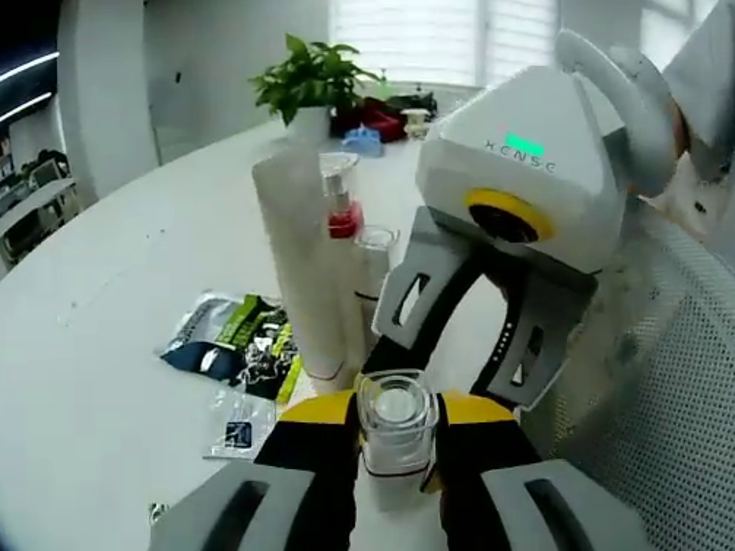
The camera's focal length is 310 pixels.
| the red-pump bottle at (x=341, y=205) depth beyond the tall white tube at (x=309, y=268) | 39 millimeters |
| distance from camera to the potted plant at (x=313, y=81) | 746 millimeters |
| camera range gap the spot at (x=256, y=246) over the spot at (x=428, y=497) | 259 millimeters |
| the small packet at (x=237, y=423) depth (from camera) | 212 millimeters |
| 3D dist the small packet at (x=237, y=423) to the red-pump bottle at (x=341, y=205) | 187 millimeters |
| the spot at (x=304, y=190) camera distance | 149 millimeters |
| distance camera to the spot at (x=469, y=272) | 137 millimeters |
